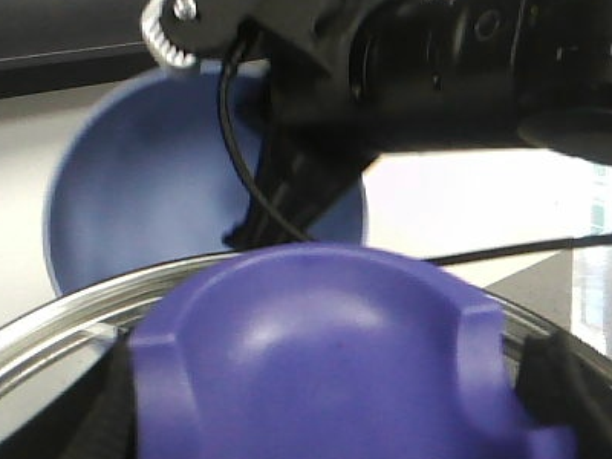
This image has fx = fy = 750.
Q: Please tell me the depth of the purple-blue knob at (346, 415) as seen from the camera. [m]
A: around 0.111 m
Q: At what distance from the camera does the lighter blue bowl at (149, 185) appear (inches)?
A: around 13.7 in
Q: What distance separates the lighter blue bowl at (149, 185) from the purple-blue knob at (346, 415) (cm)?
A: around 25.5 cm
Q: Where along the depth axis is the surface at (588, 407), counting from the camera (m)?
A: around 0.098 m
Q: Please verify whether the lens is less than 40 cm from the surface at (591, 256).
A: no
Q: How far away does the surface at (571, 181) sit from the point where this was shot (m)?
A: around 0.892 m
